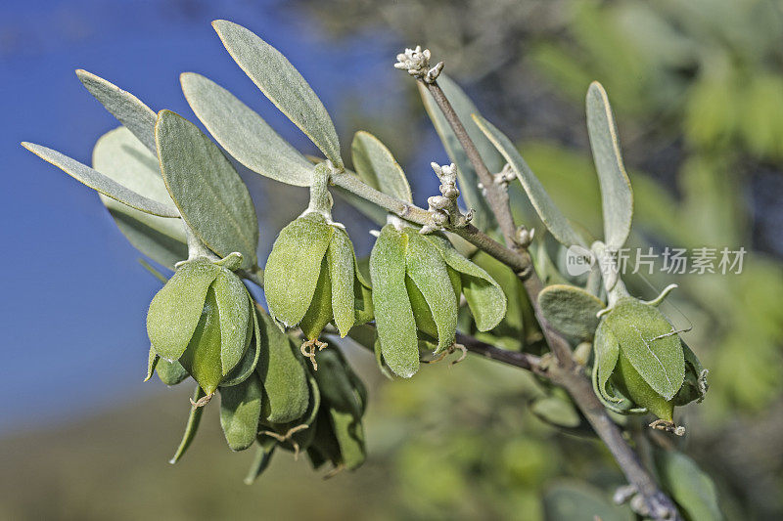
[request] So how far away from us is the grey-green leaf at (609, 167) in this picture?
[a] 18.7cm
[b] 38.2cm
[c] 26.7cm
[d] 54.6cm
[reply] a
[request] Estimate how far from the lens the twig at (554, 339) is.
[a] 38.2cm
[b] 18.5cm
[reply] b
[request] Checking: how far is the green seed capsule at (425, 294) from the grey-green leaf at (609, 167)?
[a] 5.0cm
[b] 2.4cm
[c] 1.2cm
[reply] a
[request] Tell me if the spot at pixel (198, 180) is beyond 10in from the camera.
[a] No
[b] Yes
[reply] a
